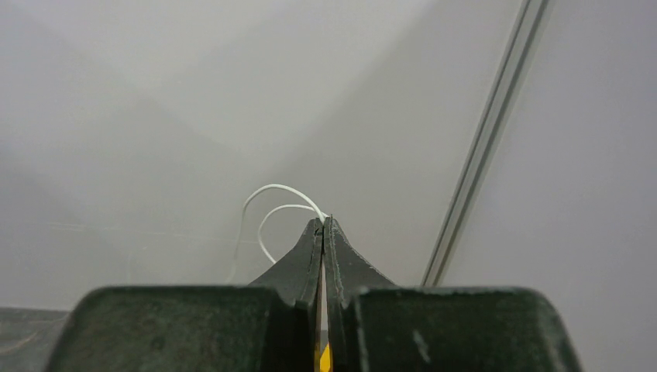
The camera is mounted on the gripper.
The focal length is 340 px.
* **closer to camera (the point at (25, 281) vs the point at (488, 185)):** the point at (488, 185)
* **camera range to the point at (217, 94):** 532 millimetres
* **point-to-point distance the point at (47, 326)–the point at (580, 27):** 1055 millimetres
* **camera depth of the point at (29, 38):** 488 millimetres
